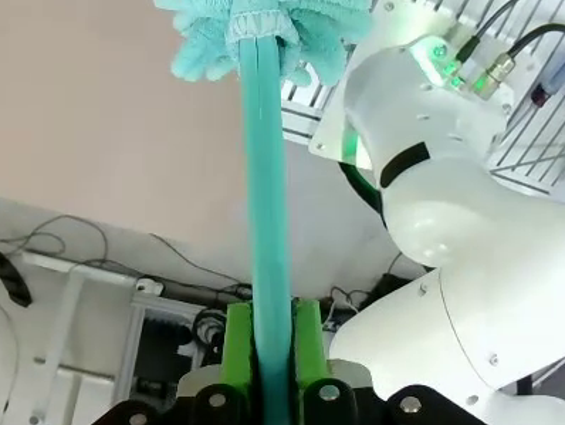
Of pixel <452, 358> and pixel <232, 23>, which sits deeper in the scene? pixel <452, 358>
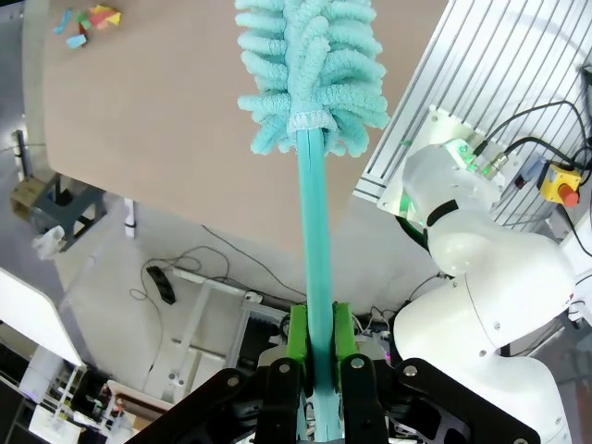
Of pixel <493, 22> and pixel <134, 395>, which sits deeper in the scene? pixel <134, 395>
